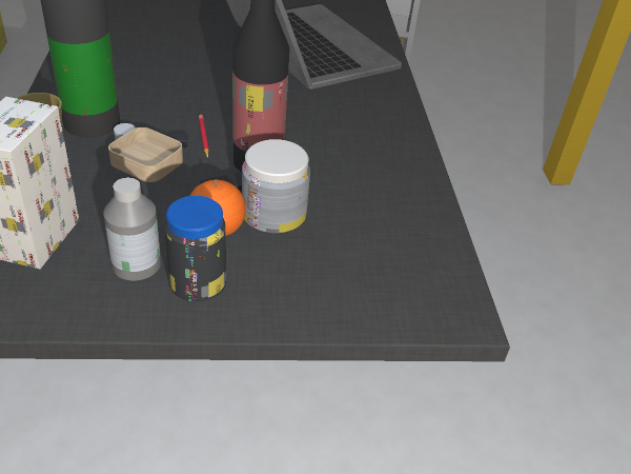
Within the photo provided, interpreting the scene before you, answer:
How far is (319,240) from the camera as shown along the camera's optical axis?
2.995 feet

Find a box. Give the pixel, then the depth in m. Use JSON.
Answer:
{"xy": [19, 180], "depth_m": 0.746}

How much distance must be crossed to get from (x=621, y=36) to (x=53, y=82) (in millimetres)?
1431

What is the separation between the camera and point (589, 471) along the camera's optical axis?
4.571 ft

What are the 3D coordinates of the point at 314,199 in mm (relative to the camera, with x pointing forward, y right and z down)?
(979, -1, -53)

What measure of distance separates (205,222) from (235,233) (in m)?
0.17

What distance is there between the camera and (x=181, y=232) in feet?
2.43

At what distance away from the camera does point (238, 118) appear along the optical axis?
963 millimetres

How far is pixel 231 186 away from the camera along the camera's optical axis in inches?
34.60

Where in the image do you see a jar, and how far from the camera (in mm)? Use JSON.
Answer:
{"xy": [276, 185], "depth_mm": 862}

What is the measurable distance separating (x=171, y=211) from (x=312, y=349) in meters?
0.22

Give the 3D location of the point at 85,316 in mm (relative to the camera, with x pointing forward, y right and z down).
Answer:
(781, -264, 91)

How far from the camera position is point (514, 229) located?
195.8 cm

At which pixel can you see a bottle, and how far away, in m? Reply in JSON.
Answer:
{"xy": [260, 70], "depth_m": 0.900}

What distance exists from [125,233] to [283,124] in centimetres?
30.7

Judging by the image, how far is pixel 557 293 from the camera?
177.4 centimetres

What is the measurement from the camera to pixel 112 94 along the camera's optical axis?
3.409 feet
